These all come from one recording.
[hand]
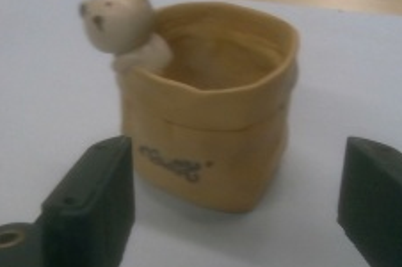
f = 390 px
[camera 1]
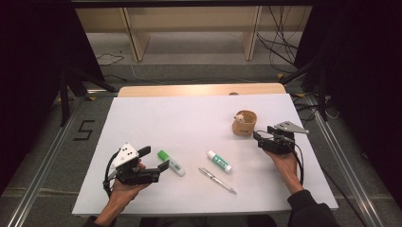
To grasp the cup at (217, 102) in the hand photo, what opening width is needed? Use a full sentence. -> From the image, the width of the cup at (217, 102) in the hand photo is estimated at 7.1 cm.
